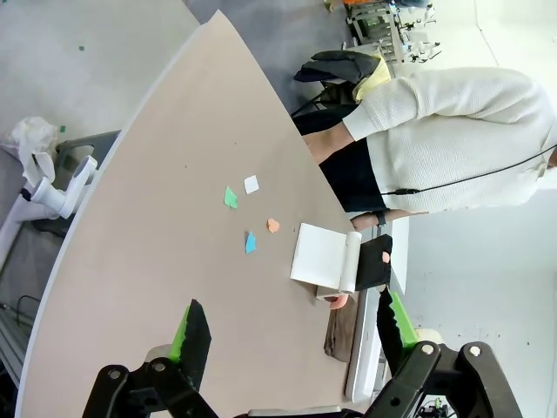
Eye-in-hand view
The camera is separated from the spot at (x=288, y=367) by 19.8 inches.
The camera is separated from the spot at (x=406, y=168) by 29.1 inches.
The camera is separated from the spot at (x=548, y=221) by 102.6 inches.
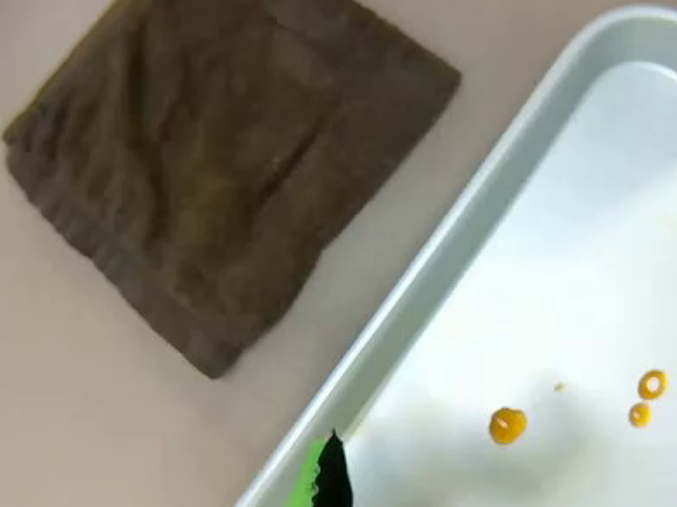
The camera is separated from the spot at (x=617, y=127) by 9.7 inches.
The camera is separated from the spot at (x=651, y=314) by 9.2 inches.
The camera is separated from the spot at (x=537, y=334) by 9.3 inches.
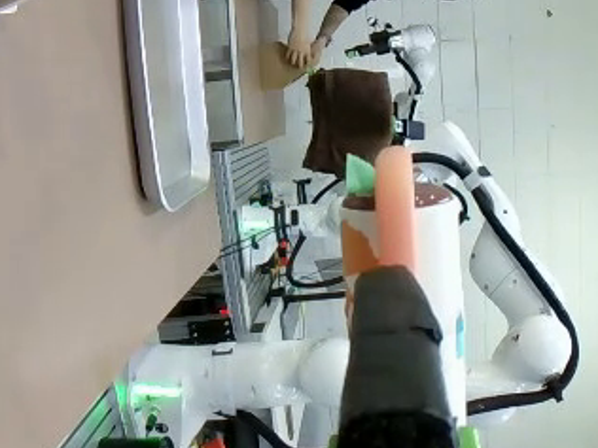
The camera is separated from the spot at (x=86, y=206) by 25.9 inches.
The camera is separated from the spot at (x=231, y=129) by 93.5 inches.
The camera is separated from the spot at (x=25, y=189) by 20.9 inches.
